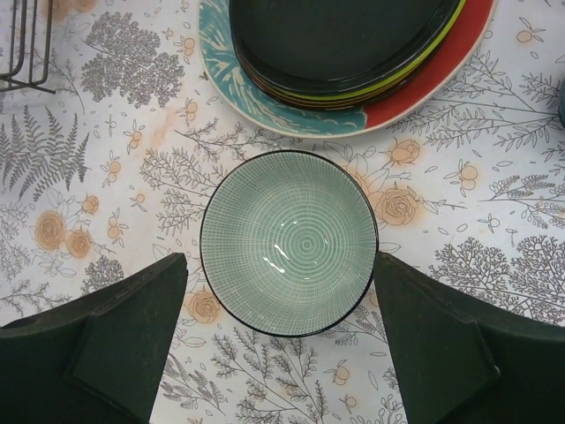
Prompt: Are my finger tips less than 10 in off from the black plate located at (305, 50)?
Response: yes

